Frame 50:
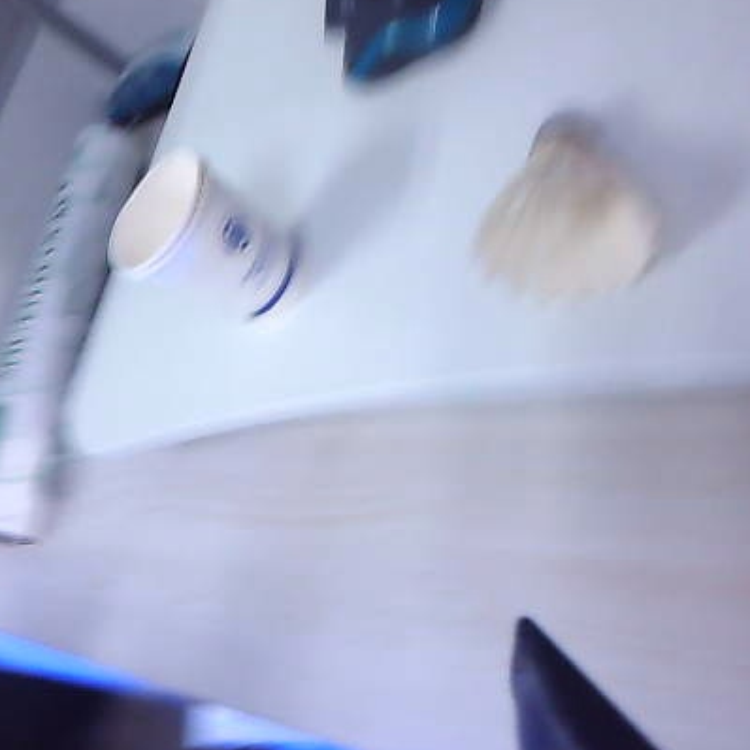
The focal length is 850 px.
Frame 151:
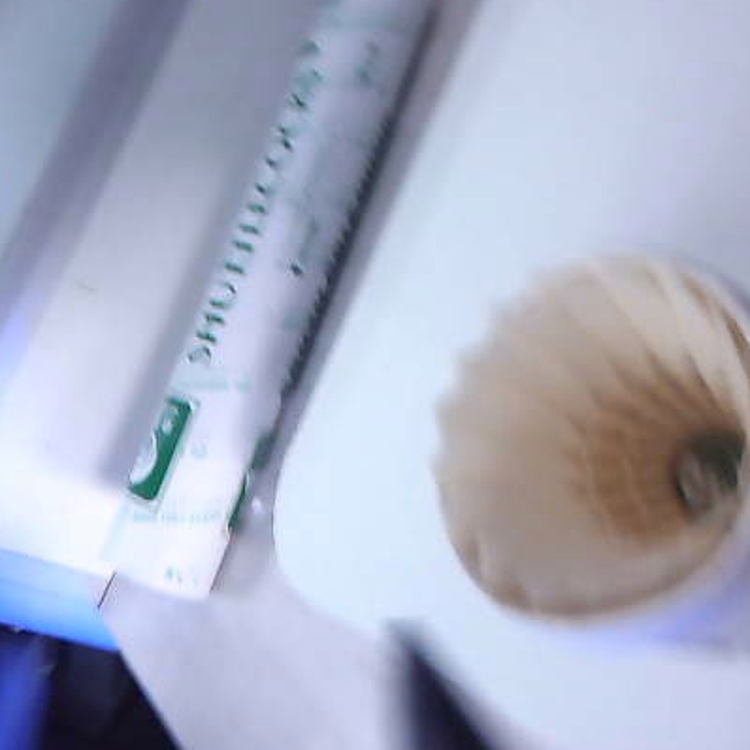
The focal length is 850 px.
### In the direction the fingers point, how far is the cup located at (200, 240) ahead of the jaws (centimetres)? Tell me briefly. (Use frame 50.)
31.8cm forward.

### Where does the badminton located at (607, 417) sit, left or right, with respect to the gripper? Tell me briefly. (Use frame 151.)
Confirmed: right.

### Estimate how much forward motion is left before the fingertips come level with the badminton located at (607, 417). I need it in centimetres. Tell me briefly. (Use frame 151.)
The badminton located at (607, 417): 8.7cm.

